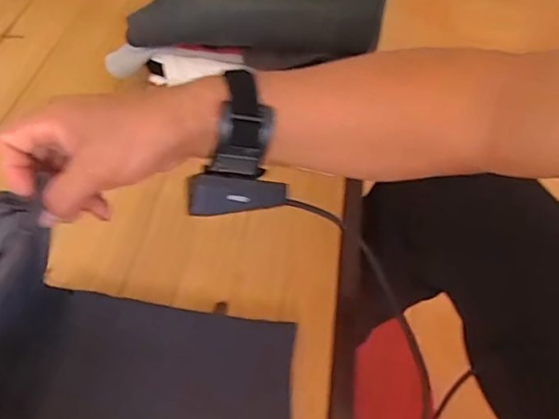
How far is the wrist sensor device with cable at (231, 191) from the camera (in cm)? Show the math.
Edge pixels: (188, 194), (287, 194)
True size ≈ 7.1 cm
Size in pixels = 287 - 188 = 99 px
Focal length ≈ 520 px
Distance from the camera = focal length · true size / size in pixels = 520 · 7.1 / 99 = 37.3 cm
